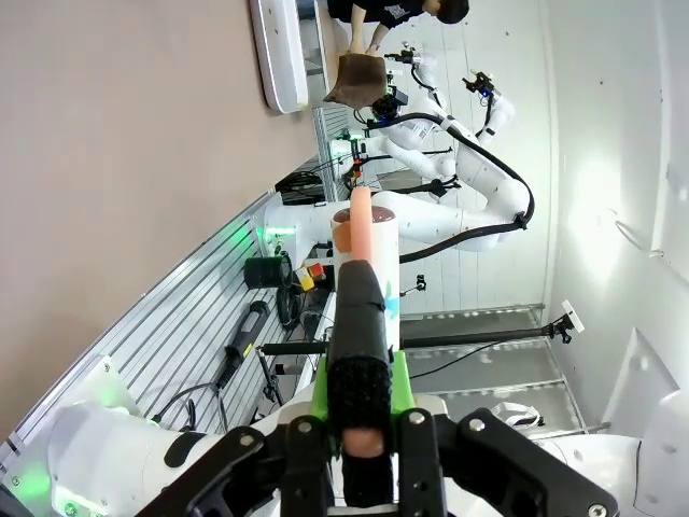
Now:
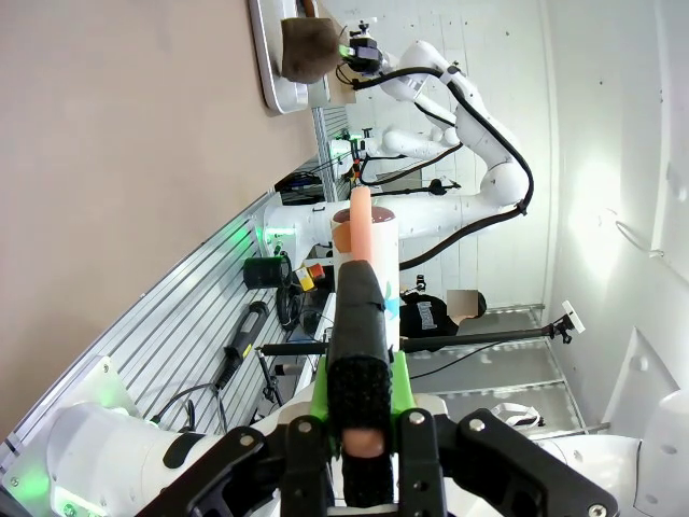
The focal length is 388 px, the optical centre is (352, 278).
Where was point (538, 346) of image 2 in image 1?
[538, 345]
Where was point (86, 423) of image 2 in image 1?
[87, 423]
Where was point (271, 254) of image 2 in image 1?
[272, 254]
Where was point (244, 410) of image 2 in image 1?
[245, 410]
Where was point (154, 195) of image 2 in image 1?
[155, 195]
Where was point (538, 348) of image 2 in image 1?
[538, 348]
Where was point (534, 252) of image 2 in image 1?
[534, 252]
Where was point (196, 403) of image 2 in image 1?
[197, 402]
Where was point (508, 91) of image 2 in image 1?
[508, 90]
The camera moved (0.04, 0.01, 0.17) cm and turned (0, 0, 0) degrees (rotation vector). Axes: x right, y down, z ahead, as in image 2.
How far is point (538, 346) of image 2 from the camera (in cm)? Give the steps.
Match in image 1: (538, 345)
Lens distortion: too large to triangulate
Estimated depth: about 393.6 cm
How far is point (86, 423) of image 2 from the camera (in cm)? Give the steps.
Match in image 1: (87, 423)
Lens distortion: too large to triangulate
Estimated depth: about 34.7 cm
